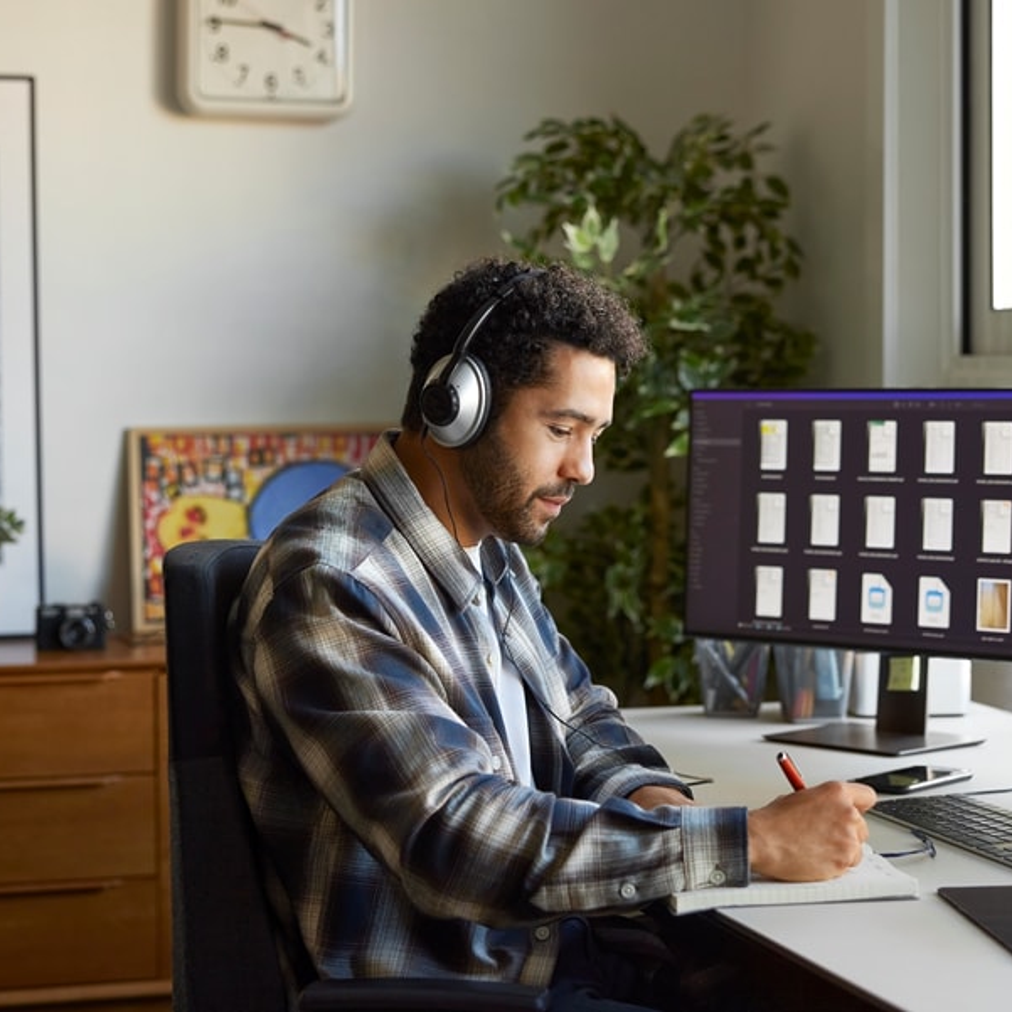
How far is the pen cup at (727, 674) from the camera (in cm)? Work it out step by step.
Endpoints: (732, 641), (732, 717)
Actual span ≈ 11.1 cm
Span in pixels = 717 − 641 = 76 px
Focal length ≈ 1910 px
Depth = focal length × actual span / span in pixels = 1910 × 11.1 / 76 = 279.0 cm
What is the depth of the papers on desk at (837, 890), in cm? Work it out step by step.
Endpoints: (671, 898), (917, 880)
Actual span ≈ 22.2 cm
Span in pixels = √((917 − 671)² + (898 − 880)²) = 247 px
Depth = focal length × actual span / span in pixels = 1910 × 22.2 / 247 = 171.7 cm
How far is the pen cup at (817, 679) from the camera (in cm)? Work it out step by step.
Endpoints: (776, 683), (851, 683)
Actual span ≈ 10.8 cm
Span in pixels = 851 − 776 = 75 px
Depth = focal length × actual span / span in pixels = 1910 × 10.8 / 75 = 275.0 cm
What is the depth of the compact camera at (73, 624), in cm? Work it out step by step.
Endpoints: (36, 628), (110, 626)
Actual span ≈ 14.2 cm
Span in pixels = √((110 − 36)² + (628 − 626)²) = 74 px
Depth = focal length × actual span / span in pixels = 1910 × 14.2 / 74 = 366.5 cm
